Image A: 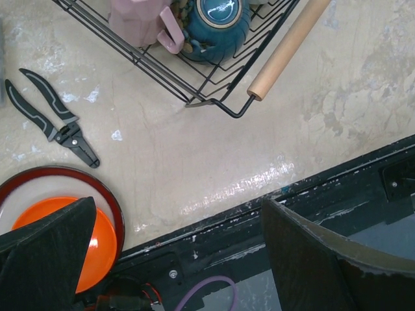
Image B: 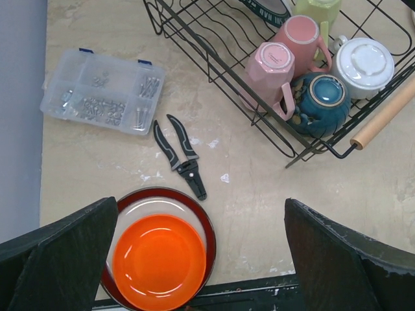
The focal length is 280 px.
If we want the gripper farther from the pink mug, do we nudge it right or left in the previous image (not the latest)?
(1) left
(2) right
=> (2) right
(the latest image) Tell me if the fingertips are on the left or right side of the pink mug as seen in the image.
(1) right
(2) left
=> (2) left
